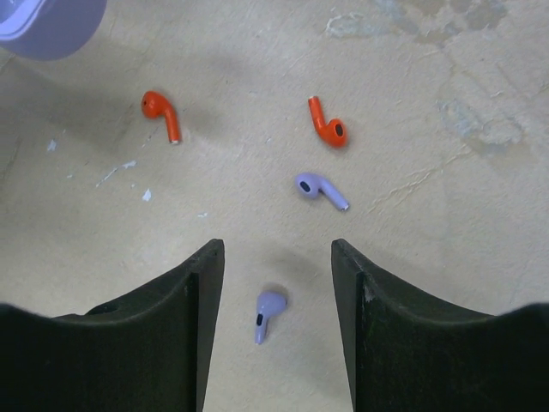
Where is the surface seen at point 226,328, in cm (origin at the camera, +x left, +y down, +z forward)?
(3.2, 7.1, 20.4)

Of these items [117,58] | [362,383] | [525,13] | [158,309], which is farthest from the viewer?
[117,58]

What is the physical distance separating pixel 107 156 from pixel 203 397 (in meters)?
0.159

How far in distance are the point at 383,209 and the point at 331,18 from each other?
0.110 meters

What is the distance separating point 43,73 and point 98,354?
0.228 meters

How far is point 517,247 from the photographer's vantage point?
0.590ft

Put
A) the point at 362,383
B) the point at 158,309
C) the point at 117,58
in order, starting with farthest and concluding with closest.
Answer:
the point at 117,58, the point at 362,383, the point at 158,309

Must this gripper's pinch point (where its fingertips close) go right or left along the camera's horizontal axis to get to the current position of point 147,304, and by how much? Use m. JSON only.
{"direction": "left", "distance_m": 0.030}

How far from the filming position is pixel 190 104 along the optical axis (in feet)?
0.652

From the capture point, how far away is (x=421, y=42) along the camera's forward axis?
0.591 feet

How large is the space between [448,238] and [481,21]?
0.116m

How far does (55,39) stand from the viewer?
0.111m

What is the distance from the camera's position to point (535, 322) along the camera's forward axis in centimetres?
3.5

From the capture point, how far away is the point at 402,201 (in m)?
0.186

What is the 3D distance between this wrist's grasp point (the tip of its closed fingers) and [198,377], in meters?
0.064

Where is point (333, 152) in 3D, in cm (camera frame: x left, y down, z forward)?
(-3.0, -3.3, 19.0)

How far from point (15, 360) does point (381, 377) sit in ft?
0.227

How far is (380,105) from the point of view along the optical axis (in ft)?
0.606

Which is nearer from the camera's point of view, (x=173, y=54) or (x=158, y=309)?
(x=158, y=309)

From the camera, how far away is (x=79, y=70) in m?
0.207

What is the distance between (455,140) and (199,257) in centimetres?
14.8

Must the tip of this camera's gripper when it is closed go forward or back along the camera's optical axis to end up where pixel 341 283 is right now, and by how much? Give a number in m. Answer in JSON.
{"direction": "back", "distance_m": 0.026}

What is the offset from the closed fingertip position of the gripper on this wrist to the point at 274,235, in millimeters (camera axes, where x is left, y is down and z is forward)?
(2, -1, 47)

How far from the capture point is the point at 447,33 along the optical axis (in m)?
0.178

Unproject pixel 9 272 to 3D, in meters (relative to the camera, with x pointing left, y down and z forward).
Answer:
(0.181, 0.041, 0.221)

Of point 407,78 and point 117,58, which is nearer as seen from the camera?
point 407,78

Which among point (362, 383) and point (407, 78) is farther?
point (407, 78)
